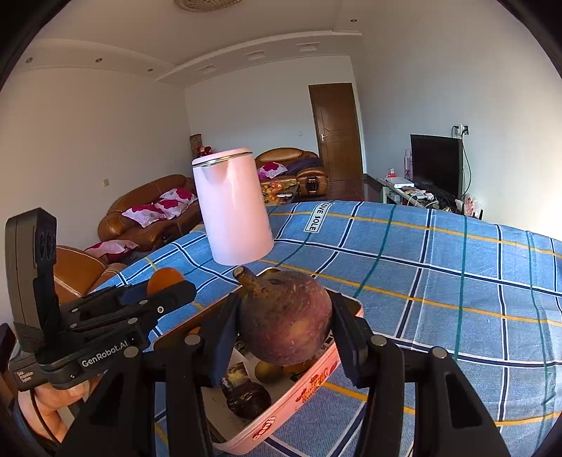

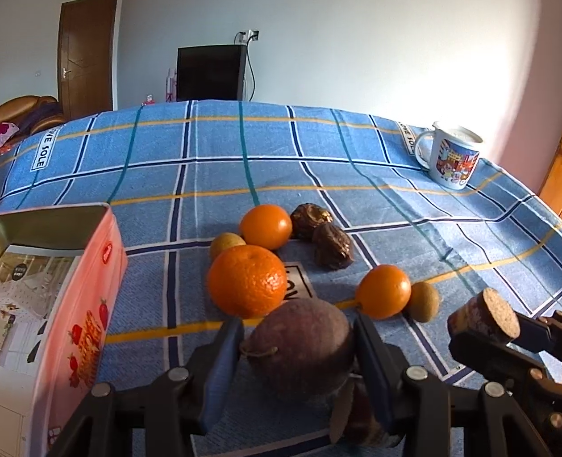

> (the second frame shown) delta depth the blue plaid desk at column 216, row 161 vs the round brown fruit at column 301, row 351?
Approx. 0.2 m
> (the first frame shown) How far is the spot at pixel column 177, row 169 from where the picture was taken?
Approx. 3.5 m
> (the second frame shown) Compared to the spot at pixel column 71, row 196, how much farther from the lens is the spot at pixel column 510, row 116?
Approx. 0.5 m
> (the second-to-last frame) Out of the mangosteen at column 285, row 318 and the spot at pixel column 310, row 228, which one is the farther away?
The spot at pixel column 310, row 228
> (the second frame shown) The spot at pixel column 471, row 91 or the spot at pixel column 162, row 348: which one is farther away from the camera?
The spot at pixel column 471, row 91
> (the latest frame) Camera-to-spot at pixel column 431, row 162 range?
Approx. 0.4 m
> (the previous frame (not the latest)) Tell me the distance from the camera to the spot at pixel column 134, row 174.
Approx. 2.5 m
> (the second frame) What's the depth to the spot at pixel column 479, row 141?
Approx. 0.4 m
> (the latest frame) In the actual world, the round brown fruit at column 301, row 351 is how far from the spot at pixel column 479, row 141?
Approx. 0.5 m
